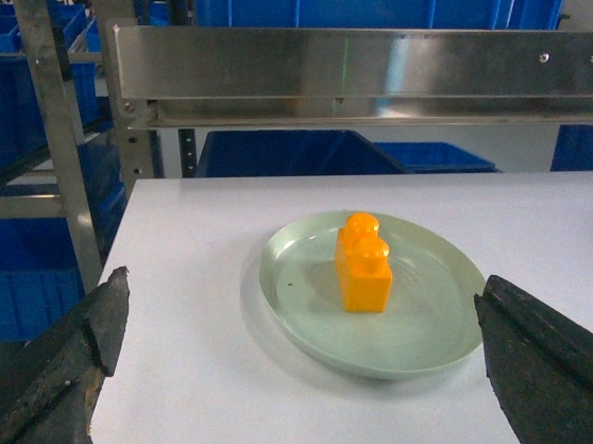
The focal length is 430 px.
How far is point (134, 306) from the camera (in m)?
0.34
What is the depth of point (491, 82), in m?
0.45
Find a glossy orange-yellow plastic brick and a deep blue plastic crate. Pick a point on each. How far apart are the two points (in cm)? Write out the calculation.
Glossy orange-yellow plastic brick: at (365, 274), depth ≈ 31.4 cm
Deep blue plastic crate: at (30, 279), depth ≈ 82.4 cm
Gap across the image ≈ 52.8 cm
Depth gap = 82.4 − 31.4 = 51.0 cm
Total distance = √(gap across the image² + depth gap²) = √(52.8² + 51.0²) = 73.4 cm
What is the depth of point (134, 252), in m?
0.39
